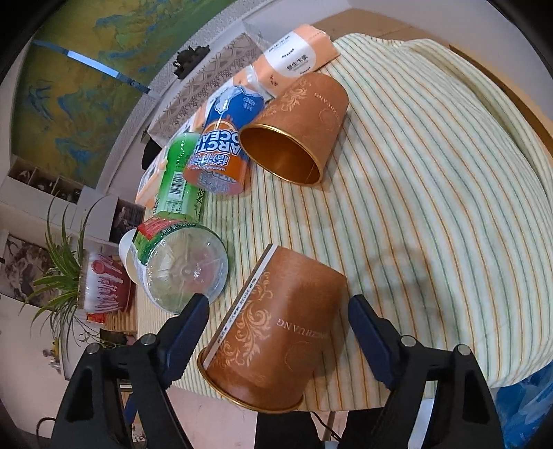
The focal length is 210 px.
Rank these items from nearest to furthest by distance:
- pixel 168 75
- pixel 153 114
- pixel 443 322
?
pixel 443 322, pixel 168 75, pixel 153 114

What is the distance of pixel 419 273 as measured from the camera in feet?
0.351

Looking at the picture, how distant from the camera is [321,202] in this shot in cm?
16.4

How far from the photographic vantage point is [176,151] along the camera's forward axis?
24.0 centimetres

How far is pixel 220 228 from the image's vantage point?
0.232 metres

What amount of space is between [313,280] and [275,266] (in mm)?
20

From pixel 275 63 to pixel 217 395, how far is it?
0.387 meters

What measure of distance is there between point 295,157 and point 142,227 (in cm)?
17.0

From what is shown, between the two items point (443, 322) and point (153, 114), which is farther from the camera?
point (153, 114)

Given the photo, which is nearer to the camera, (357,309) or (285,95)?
(357,309)

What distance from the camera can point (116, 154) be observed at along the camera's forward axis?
1.521 m

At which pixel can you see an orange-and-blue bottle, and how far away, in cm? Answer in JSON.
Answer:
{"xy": [221, 151], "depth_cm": 18.4}

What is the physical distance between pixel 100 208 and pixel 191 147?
256.4cm

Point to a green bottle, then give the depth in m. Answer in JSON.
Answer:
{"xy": [178, 173], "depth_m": 0.235}

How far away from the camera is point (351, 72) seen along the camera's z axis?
0.567 ft

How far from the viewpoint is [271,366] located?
0.297 feet

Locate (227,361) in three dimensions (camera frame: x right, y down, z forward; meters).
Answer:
(-0.025, 0.062, 0.093)

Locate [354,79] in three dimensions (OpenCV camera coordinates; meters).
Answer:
(0.081, -0.169, 0.169)

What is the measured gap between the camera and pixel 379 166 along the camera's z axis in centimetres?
14.0
